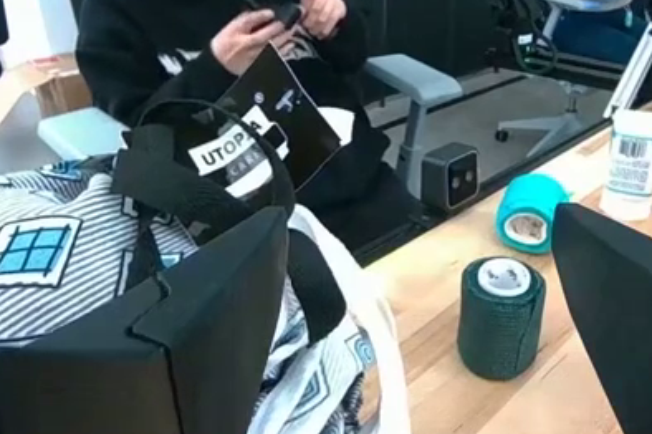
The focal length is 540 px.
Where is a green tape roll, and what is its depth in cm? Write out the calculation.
Location: (503, 287)
Opposite edges: (496, 380), (505, 259)
Size in the image = √((505 - 496)² + (380 - 259)²) = 121 px
Actual size ≈ 6.6 cm
Distance from the camera = focal length × actual size / size in the image = 540 × 6.6 / 121 = 29.5 cm
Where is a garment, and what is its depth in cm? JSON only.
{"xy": [158, 5], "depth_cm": 66.5}
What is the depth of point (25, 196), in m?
0.148
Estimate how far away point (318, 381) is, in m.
0.171
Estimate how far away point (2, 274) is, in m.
0.123
